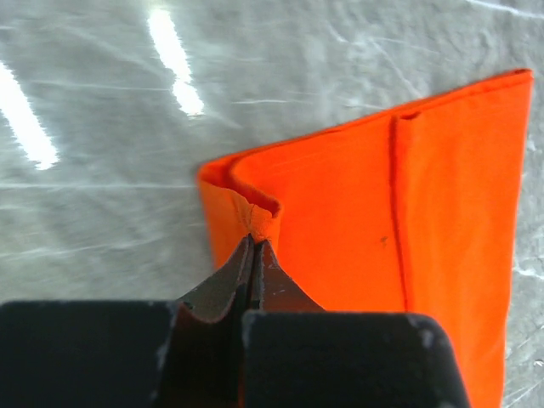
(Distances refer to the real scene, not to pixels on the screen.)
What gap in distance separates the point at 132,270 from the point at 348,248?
0.148 metres

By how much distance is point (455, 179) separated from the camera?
257mm

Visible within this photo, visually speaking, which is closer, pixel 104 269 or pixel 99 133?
pixel 99 133

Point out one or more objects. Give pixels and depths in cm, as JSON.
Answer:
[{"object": "orange t-shirt", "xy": [382, 212], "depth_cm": 24.4}]

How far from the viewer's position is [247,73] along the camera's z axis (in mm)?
184

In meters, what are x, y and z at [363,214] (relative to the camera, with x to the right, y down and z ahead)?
(0.066, 0.006, 0.238)

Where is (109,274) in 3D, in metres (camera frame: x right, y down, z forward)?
(-0.095, 0.040, 0.194)

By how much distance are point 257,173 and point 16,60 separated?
127 mm

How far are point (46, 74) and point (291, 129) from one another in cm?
12.8

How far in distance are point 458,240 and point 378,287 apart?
0.270 feet

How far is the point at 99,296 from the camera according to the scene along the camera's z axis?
7.70 inches

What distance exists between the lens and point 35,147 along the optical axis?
0.161 meters

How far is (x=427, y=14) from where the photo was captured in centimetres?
20.8

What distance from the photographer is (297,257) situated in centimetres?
23.2

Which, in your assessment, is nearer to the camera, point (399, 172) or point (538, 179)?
point (399, 172)

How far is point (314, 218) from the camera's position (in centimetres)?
22.7

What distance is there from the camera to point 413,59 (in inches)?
8.49

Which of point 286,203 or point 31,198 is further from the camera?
point 286,203
